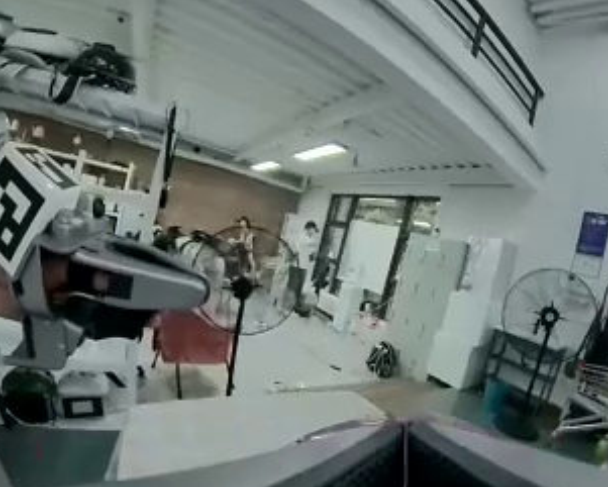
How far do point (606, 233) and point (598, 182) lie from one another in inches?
22.91

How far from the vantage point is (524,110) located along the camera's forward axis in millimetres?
2842

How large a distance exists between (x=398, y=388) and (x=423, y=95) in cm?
282.5

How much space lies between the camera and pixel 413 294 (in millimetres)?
3584

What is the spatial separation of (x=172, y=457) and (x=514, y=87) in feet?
12.913

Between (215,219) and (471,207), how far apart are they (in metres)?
4.590

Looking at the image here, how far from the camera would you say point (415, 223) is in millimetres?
4675

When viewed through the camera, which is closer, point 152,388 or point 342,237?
point 152,388

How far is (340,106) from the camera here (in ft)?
10.147

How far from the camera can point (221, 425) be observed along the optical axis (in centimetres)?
64.6

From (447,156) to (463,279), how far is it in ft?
5.532

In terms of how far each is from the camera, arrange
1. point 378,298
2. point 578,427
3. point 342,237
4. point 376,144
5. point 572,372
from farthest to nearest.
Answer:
point 342,237, point 378,298, point 376,144, point 572,372, point 578,427

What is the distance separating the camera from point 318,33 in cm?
176.6

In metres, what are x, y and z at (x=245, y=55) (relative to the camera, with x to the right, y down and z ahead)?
(-0.623, -1.731, 2.791)

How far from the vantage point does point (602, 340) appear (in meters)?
1.728

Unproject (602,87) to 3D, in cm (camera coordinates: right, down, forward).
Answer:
(320.5, -198.0, 225.4)

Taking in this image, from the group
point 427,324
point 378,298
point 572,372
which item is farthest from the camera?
point 378,298

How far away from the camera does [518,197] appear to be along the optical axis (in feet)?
9.850

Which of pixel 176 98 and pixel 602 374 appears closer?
pixel 602 374

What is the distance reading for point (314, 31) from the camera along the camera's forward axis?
176.1 cm

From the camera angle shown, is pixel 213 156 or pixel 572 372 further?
pixel 213 156

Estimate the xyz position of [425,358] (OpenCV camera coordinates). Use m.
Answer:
(1.349, 1.343, 3.186)

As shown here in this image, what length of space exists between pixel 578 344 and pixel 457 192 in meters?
2.526
